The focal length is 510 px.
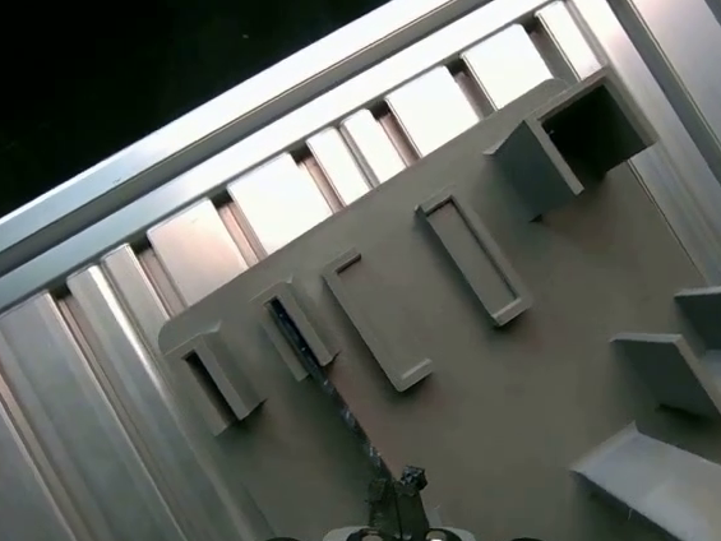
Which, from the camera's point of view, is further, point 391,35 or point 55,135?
point 55,135

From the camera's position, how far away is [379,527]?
130 mm

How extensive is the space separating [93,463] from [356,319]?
12.6 centimetres

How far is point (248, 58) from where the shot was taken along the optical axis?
1.050m

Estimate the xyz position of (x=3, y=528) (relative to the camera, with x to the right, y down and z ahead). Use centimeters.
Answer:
(-14.8, 10.7, 20.3)

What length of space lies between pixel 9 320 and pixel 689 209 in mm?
298

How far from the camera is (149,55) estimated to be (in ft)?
3.433

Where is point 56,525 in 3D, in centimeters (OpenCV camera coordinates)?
(-12.6, 10.6, 20.3)

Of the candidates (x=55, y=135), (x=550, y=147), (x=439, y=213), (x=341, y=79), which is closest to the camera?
(x=550, y=147)

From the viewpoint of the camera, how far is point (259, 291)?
0.686ft

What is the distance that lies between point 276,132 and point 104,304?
0.341 feet

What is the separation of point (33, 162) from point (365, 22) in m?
1.026

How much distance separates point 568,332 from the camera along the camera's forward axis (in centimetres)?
21.0

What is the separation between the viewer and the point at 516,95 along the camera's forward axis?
22.5 centimetres

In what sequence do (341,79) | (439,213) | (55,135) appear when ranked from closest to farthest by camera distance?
(439,213), (341,79), (55,135)

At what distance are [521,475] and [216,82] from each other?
1.024 meters

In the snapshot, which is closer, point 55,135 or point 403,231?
point 403,231

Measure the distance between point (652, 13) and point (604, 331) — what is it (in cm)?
14.6

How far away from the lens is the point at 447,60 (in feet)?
0.745

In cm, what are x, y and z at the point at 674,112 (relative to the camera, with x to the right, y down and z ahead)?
(14.0, -7.0, 22.7)

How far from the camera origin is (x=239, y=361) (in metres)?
0.206

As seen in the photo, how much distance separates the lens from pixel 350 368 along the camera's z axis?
0.207 m

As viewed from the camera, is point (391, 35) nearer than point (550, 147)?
No
